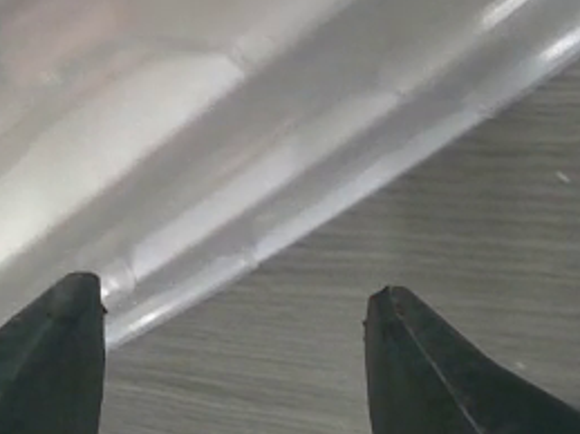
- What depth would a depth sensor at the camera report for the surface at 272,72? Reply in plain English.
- I'd estimate 6.1 in.
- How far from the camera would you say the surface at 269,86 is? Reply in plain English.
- About 6.3 in.
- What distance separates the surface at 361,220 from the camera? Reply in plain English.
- I'd estimate 11.4 in.
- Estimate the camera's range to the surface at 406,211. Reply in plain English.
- Roughly 11.1 in.
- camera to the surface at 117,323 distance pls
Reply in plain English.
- That's 12.7 in.
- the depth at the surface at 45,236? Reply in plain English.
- It's about 6.7 in away.
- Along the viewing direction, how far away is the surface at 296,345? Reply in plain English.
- 11.8 in, roughly.
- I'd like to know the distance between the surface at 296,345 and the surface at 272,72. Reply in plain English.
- That's roughly 6.3 in.
